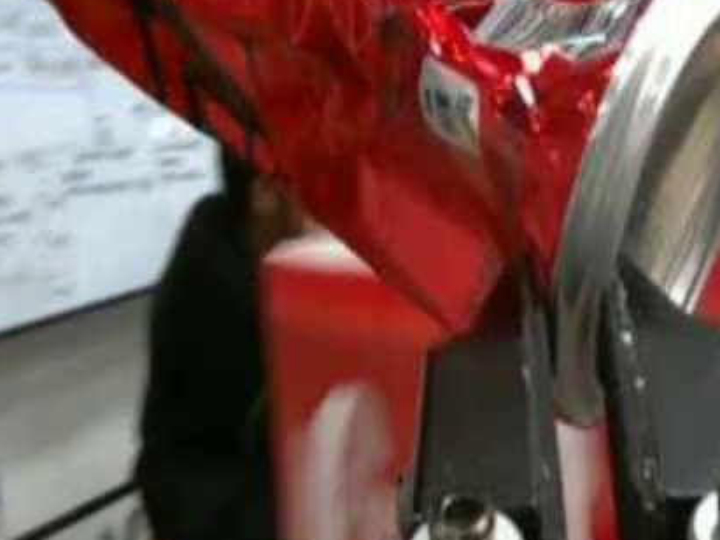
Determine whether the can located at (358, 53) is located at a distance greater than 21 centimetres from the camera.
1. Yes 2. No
2.
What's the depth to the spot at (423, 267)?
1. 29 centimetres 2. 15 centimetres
2.
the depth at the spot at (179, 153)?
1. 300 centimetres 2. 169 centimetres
1.
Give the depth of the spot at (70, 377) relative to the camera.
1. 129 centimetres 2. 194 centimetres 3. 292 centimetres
3.
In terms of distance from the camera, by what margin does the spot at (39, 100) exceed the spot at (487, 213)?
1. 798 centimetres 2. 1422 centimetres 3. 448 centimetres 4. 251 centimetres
4.
